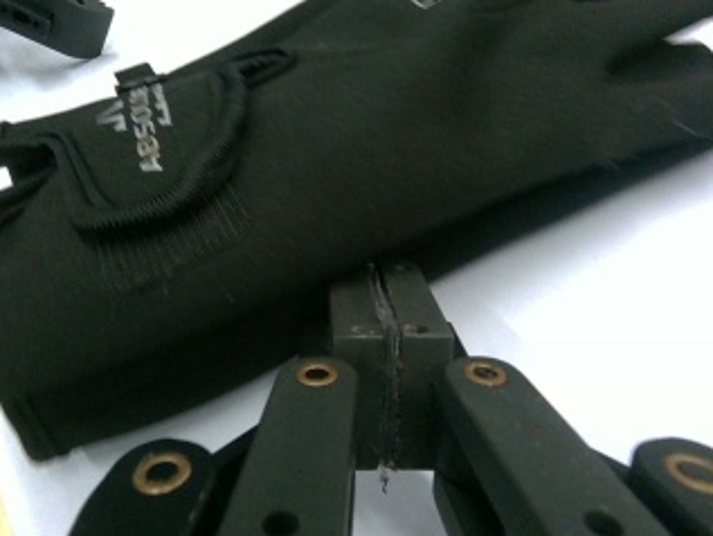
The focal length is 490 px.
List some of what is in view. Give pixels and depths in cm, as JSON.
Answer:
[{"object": "black glove", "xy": [325, 143], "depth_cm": 10.8}]

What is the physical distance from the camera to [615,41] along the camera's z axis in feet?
0.42

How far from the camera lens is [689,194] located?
120mm

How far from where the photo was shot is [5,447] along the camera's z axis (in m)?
0.11

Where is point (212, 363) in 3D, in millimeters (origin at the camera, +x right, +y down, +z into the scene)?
(-29, 19, 97)

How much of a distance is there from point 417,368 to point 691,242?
0.301ft

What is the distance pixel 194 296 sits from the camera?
85 mm

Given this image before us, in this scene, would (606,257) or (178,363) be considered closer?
(178,363)

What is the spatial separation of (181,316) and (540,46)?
4.26 inches

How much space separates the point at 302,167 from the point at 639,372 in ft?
0.28

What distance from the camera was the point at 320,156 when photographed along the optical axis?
10.8 centimetres

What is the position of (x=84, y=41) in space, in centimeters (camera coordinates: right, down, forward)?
(-10.2, -8.5, 17.7)

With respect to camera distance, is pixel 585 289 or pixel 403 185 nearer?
pixel 403 185

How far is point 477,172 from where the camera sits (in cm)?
10.0

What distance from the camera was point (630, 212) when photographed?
0.12 m

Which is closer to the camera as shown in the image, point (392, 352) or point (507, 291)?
point (392, 352)

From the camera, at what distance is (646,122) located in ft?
0.37

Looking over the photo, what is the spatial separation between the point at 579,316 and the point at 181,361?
0.297 feet
